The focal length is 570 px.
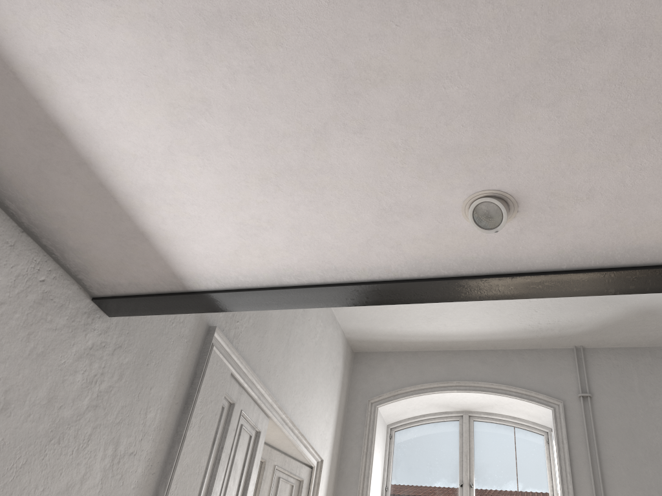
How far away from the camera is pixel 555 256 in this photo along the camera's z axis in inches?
79.5

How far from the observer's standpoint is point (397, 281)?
2257 mm

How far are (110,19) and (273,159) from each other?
61cm

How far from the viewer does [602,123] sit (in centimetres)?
157

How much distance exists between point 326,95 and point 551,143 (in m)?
0.66

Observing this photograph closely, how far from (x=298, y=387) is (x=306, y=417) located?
0.35m

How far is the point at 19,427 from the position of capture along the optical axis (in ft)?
7.48

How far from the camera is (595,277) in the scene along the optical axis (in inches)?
80.9

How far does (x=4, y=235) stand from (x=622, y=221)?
7.48ft

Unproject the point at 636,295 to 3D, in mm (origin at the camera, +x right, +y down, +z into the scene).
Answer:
(2799, 390, 5253)

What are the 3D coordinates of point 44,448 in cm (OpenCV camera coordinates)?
(-120, 82, 239)

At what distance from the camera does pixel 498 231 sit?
1.86 metres

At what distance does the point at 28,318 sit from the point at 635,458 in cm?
522

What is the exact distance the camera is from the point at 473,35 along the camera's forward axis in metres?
1.42

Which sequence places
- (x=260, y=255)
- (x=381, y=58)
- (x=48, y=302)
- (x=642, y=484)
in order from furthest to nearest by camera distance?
(x=642, y=484) > (x=48, y=302) > (x=260, y=255) > (x=381, y=58)

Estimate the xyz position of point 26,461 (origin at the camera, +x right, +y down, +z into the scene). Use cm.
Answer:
(-122, 84, 230)

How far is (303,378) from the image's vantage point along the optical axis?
17.2 feet

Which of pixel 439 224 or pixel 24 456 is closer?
pixel 439 224

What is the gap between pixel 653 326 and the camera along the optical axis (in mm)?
5584

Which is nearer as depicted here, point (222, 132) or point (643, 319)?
point (222, 132)

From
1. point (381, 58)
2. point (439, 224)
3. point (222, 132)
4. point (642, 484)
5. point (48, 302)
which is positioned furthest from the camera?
point (642, 484)

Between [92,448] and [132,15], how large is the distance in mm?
1996

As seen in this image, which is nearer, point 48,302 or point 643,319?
point 48,302
